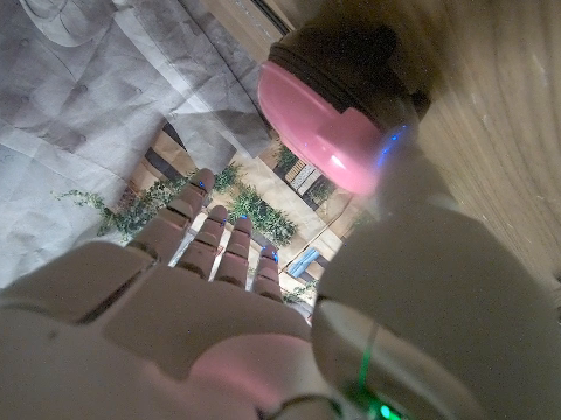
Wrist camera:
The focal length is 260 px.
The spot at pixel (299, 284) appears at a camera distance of 96.4 cm.
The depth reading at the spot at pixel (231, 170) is 66.2 cm.
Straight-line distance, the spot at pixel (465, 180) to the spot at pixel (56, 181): 75.3 cm.
